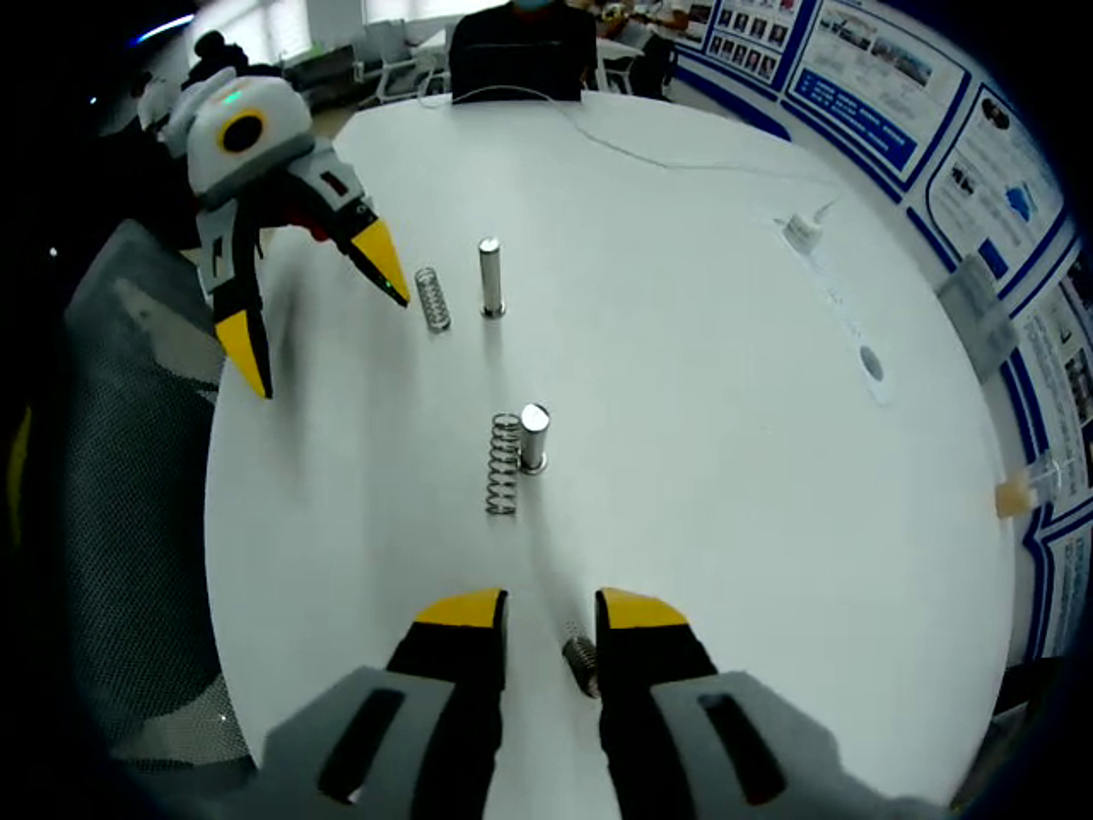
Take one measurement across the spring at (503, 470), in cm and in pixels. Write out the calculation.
Real size ≈ 5.6 cm
Opposite edges: (500, 514), (507, 413)
Size in the image = √((507 − 500)² + (514 − 413)²) = 101 px
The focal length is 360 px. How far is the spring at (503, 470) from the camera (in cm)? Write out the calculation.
Depth = focal length × real size ÷ size in the image = 360 × 5.6 ÷ 101 = 20.0 cm
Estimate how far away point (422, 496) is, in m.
0.180
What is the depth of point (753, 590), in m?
0.173
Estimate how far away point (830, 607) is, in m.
0.168
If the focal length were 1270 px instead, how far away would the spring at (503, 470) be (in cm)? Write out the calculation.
Depth = focal length × real size ÷ size in the image = 1270 × 5.6 ÷ 101 = 70.4 cm
